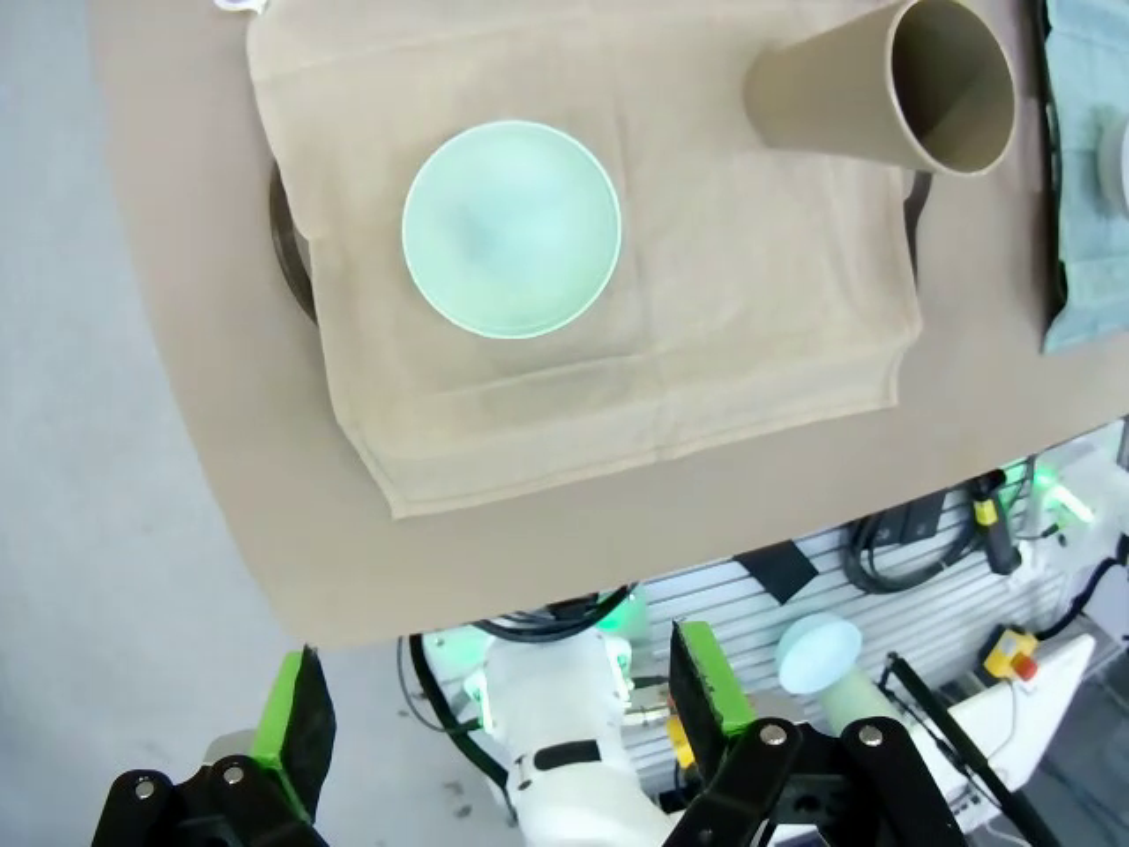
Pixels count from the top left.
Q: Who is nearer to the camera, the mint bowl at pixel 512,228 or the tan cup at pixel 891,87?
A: the tan cup
